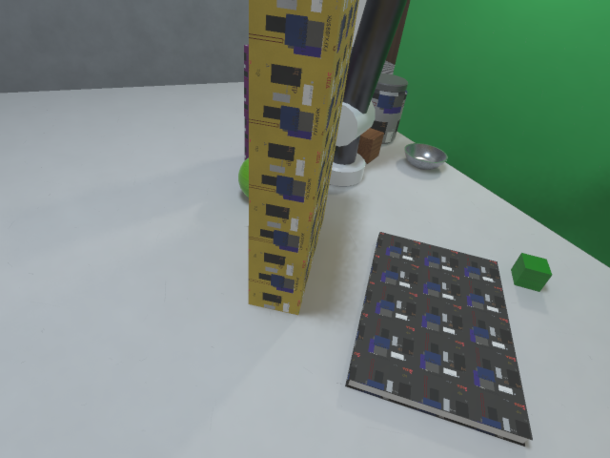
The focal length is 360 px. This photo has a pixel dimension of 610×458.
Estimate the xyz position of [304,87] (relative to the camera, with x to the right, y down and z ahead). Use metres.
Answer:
(0.000, -0.097, 0.246)

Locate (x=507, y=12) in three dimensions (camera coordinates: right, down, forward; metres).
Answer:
(0.497, -0.530, 0.878)

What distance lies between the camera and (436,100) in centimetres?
112.6

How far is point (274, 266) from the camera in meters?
0.355

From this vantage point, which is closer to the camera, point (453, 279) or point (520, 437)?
point (520, 437)

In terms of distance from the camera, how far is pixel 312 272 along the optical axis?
44.8 cm

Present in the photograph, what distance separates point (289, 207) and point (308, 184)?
0.097 feet

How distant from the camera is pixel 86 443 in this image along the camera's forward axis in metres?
0.278

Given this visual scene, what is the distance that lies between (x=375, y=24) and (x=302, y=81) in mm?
298

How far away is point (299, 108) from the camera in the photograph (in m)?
0.256

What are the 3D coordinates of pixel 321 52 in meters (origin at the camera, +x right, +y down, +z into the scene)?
(0.011, -0.114, 0.231)

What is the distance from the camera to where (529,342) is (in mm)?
397

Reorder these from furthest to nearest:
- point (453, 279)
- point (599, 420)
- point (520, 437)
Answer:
1. point (453, 279)
2. point (599, 420)
3. point (520, 437)

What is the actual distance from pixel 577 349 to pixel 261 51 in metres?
0.443

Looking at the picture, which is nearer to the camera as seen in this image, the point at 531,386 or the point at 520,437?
the point at 520,437

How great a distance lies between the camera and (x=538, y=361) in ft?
1.240

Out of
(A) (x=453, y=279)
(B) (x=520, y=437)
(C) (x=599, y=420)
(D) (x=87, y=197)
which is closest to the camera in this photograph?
(B) (x=520, y=437)

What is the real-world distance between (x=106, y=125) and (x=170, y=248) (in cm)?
41.4

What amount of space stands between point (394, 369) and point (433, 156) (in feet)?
1.665

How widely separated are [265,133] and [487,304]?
32.4 cm

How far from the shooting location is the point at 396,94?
2.328ft

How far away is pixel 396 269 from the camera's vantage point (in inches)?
17.60

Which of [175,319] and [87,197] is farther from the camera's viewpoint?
[87,197]
